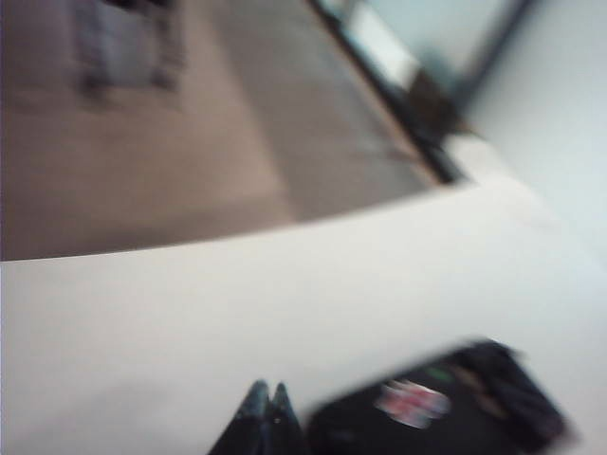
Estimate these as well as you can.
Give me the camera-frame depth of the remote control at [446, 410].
About 34.7 centimeters from the camera.
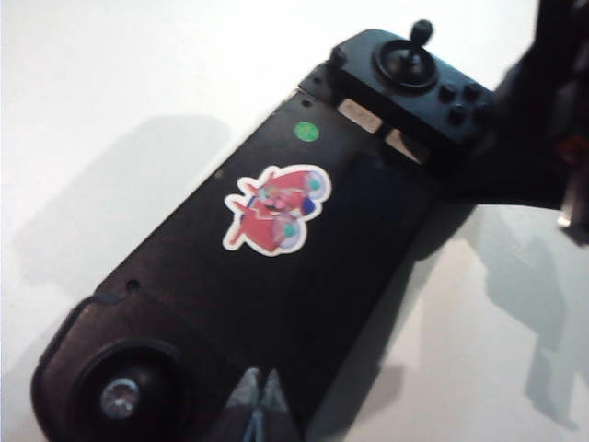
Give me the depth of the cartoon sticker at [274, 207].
About 16.0 centimeters from the camera.
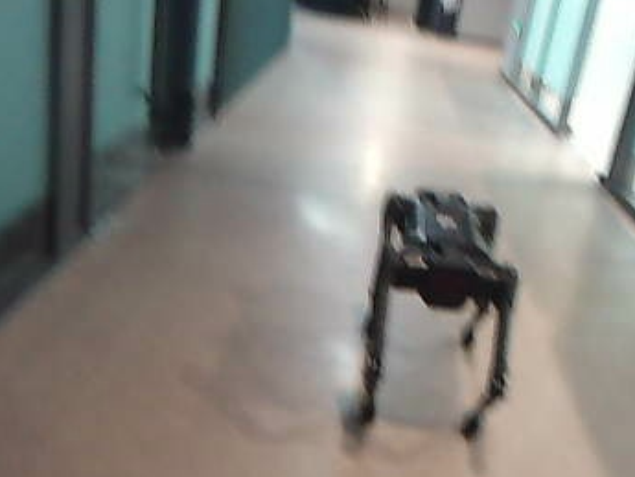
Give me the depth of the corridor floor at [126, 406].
About 200.0 centimeters from the camera.
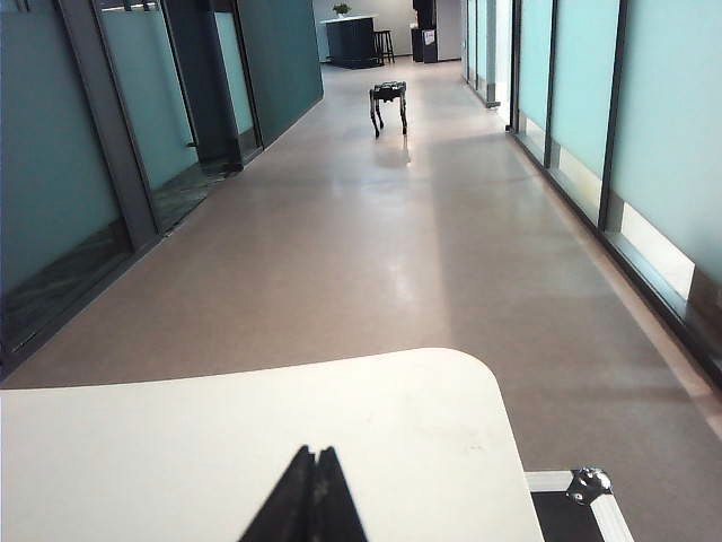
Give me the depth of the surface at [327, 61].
About 747.1 centimeters from the camera.
